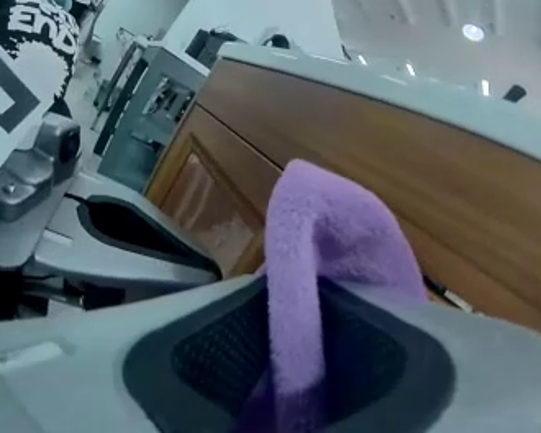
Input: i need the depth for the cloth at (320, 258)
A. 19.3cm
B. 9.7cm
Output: B
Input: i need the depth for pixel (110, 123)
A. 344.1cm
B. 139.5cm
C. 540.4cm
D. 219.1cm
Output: B
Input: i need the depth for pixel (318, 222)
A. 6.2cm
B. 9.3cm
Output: B
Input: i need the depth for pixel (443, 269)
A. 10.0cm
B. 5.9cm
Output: A
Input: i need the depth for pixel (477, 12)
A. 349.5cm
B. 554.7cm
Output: A
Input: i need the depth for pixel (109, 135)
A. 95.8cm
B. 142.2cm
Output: B
